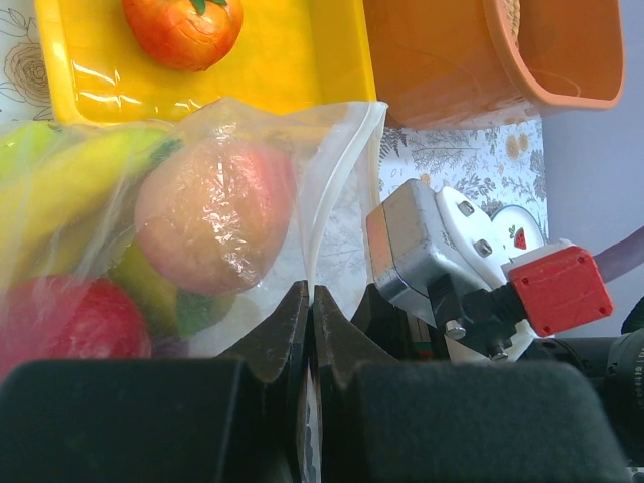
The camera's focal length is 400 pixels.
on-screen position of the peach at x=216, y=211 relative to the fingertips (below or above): above
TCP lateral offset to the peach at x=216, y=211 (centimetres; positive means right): -4
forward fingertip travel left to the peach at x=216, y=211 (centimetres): 4
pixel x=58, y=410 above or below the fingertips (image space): below
